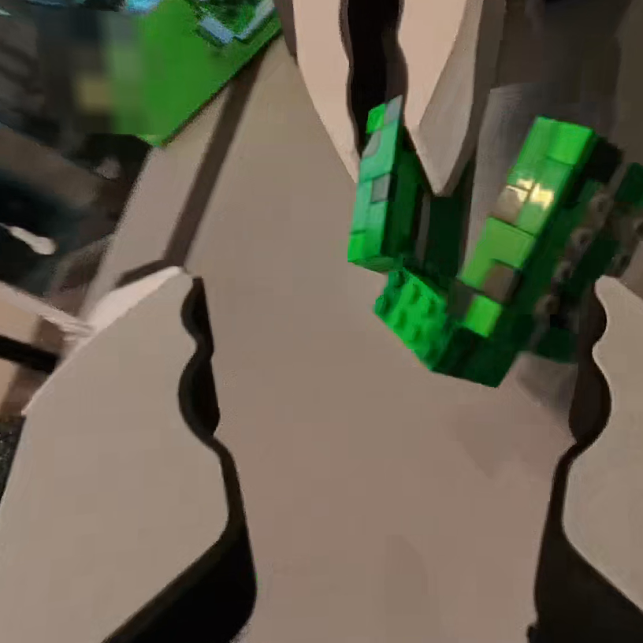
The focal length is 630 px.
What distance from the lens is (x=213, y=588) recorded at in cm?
7.2

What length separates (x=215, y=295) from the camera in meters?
0.390

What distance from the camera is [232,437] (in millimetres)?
307

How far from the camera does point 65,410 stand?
9.4cm

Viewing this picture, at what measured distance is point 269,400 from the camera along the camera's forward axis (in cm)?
29.5

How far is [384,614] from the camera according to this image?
194mm

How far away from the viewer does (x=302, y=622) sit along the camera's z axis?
0.220 m

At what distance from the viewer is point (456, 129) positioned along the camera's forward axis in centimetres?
17.0

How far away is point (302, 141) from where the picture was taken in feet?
1.261
